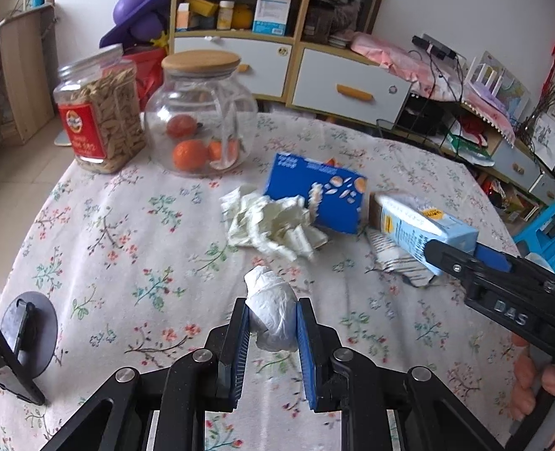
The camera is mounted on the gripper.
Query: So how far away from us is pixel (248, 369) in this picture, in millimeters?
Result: 155 mm.
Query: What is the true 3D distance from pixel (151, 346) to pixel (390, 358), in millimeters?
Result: 184 mm.
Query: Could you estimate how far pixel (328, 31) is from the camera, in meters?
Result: 0.652 m.
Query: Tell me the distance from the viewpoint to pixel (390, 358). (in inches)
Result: 6.8 in.
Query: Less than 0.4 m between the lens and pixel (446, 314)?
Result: Yes.
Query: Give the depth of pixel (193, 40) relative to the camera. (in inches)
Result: 23.4 in.
